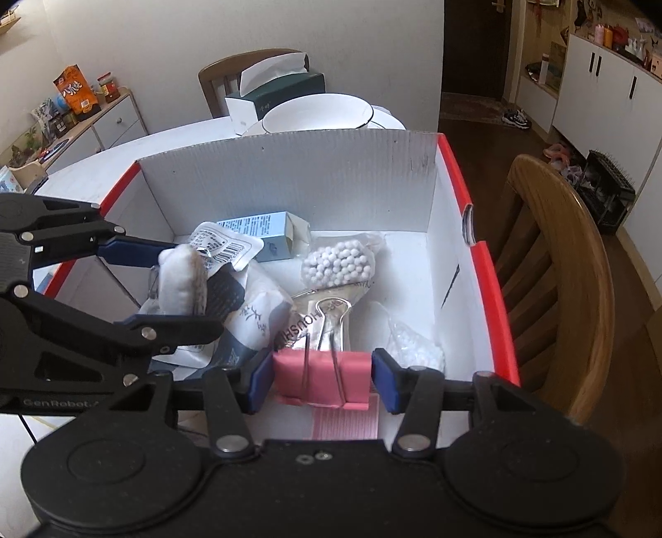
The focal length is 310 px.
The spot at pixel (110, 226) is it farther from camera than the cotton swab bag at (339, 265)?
no

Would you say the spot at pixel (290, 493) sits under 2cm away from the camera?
no

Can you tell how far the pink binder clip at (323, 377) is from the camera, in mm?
Close to 134mm.

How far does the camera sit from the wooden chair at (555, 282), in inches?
I'd say 11.4in.

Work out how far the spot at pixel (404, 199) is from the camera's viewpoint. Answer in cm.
Looks like 25.5cm.

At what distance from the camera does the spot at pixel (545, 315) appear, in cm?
The spot at pixel (545, 315) sits about 30.7cm away.

